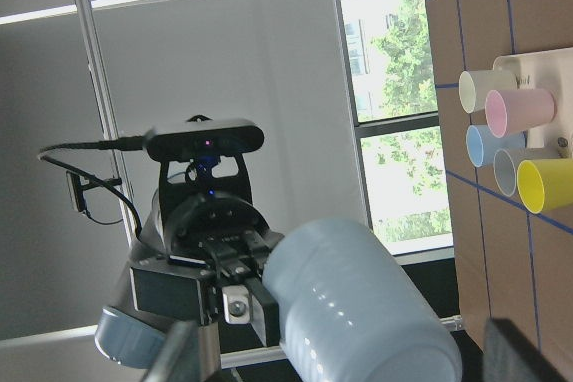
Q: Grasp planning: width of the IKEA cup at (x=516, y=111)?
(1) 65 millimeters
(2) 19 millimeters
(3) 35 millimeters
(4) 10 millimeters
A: 1
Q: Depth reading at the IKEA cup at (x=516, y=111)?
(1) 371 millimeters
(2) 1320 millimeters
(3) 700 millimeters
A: 3
